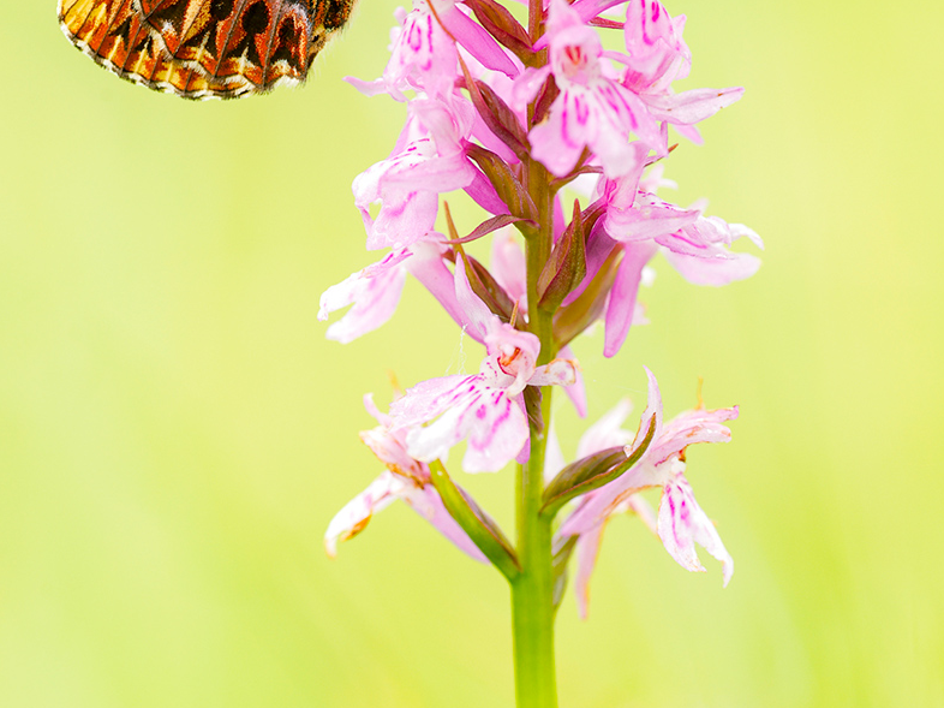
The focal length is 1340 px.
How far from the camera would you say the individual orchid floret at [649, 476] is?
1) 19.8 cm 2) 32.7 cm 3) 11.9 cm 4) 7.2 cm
4
